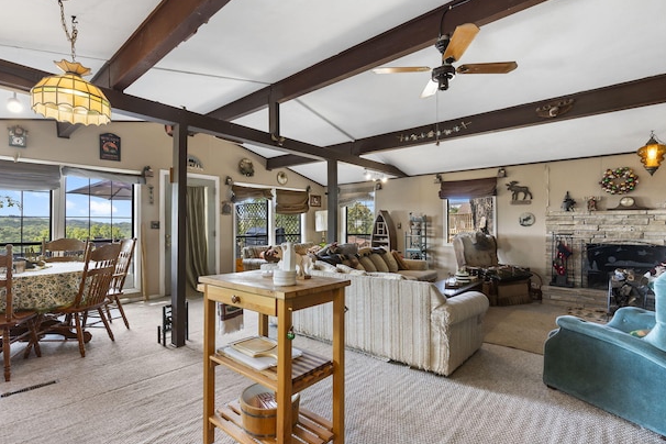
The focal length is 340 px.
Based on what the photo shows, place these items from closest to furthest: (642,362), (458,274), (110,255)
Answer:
(642,362)
(110,255)
(458,274)

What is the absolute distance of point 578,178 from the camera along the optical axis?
5.60m

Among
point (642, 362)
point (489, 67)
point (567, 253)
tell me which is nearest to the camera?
point (642, 362)

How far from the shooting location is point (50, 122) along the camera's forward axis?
4.47 metres

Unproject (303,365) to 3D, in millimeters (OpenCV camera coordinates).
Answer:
(-137, 676, 1587)

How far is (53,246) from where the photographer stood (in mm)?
3916

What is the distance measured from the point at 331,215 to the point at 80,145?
375 centimetres

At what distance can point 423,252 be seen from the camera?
7.18 metres

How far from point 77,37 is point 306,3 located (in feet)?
5.82

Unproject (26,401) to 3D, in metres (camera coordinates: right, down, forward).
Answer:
(-2.06, 1.21, 2.25)

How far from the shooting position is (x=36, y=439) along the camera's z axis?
73.4 inches

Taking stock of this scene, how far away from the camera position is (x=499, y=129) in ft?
14.5

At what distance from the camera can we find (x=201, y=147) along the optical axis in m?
5.99

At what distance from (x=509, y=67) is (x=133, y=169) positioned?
5.18 metres

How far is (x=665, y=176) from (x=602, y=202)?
0.79 metres

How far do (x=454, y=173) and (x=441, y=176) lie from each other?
0.27 metres

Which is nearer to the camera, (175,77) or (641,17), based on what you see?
(641,17)

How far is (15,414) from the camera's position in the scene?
2.09 metres

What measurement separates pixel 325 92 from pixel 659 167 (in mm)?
4986

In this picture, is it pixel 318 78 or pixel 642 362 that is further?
pixel 318 78

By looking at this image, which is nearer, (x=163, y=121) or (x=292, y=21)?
(x=292, y=21)

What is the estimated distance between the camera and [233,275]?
1.81 metres

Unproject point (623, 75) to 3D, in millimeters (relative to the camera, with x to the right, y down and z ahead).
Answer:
(2941, -1484, 3433)
